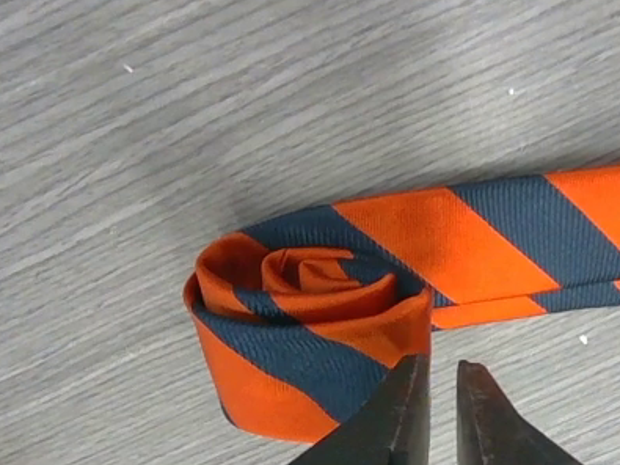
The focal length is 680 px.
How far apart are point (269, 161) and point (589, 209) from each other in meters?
0.086

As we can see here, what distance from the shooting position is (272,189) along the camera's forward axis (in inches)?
7.46

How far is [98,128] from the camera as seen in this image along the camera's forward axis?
188 mm

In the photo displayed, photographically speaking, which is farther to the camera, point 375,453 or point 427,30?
point 427,30

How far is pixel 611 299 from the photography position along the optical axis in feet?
0.614

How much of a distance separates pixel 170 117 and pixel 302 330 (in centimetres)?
7.0

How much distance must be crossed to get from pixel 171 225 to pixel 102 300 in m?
0.030

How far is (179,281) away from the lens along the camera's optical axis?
0.199 m

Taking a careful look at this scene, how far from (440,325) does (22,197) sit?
0.116m

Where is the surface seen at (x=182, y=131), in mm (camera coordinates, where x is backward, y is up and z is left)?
(-187, 26, 31)

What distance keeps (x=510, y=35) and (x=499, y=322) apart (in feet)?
0.269

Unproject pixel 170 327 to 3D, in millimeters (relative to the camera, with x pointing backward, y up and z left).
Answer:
(-203, -27, 38)

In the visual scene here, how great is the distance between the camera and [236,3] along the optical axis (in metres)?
0.177

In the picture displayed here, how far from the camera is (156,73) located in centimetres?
18.3

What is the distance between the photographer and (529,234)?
0.176 m

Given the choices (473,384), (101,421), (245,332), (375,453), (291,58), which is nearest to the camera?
(375,453)

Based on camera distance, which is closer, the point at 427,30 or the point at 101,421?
the point at 427,30

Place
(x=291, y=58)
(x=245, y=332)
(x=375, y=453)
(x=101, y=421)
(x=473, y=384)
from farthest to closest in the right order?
1. (x=101, y=421)
2. (x=291, y=58)
3. (x=245, y=332)
4. (x=473, y=384)
5. (x=375, y=453)

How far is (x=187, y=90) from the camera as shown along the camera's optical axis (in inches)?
7.23

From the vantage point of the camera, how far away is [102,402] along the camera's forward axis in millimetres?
212

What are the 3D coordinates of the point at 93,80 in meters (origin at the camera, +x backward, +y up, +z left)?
(-0.185, 0.037, 0.052)

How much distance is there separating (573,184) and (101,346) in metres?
0.140
